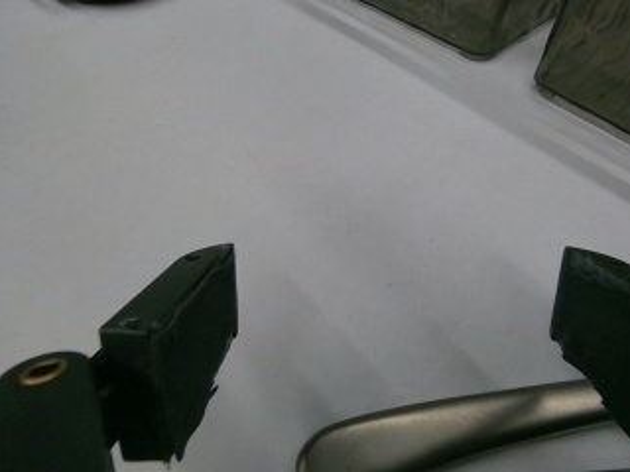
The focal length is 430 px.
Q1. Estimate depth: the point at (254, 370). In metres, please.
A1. 0.123 m

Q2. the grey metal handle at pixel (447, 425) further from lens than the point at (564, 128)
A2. No

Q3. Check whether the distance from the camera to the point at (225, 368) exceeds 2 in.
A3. Yes

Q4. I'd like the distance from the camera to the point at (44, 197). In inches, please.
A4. 6.8 in

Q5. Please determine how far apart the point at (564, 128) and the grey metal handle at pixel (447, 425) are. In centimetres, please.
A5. 13.5 cm

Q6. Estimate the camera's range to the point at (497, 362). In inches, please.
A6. 4.6 in

